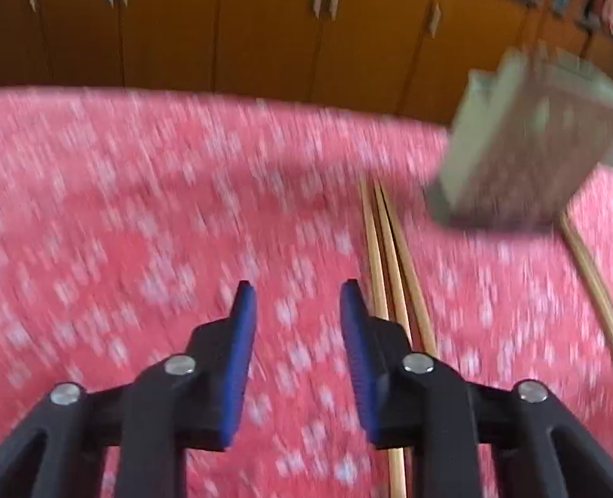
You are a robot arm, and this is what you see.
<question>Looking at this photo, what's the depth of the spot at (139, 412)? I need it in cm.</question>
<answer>6.4 centimeters</answer>
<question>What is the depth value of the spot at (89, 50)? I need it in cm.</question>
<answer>115.3 centimeters</answer>
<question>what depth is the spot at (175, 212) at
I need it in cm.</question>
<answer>24.2 centimeters</answer>
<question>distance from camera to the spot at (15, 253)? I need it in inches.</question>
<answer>7.6 inches</answer>
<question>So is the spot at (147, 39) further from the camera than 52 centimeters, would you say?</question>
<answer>Yes</answer>
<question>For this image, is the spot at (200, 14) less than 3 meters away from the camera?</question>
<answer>Yes</answer>
